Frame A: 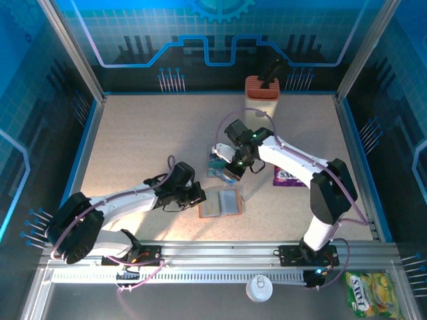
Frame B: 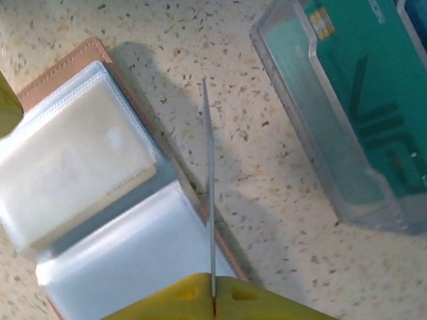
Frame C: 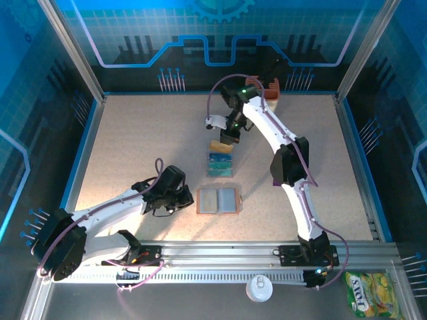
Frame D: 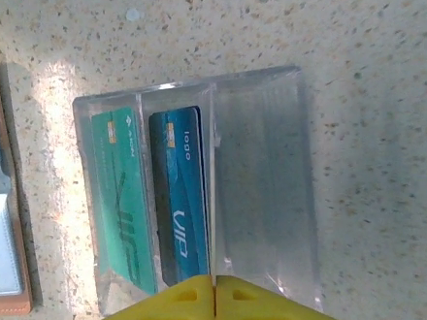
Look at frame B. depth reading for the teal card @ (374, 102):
147 mm
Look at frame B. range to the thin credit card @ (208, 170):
191 mm
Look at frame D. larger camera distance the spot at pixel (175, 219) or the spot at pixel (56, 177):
the spot at pixel (56, 177)
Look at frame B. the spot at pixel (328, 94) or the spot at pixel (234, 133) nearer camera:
the spot at pixel (328, 94)
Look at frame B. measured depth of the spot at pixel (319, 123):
166 mm
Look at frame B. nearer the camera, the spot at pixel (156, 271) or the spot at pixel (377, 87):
the spot at pixel (377, 87)
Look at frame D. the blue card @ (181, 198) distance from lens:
168 mm
